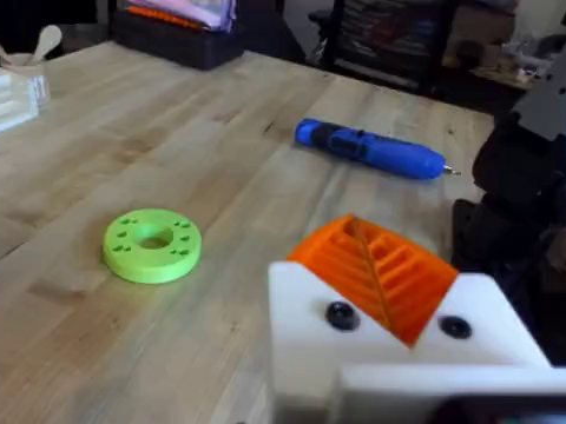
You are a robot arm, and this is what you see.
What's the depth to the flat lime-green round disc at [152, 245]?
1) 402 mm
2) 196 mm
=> 1
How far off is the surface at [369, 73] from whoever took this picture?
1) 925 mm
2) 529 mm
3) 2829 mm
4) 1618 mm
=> 4
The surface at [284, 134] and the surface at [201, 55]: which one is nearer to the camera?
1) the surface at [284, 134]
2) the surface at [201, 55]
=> 1
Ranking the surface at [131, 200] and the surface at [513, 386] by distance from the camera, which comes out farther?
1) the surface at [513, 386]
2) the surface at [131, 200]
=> 2
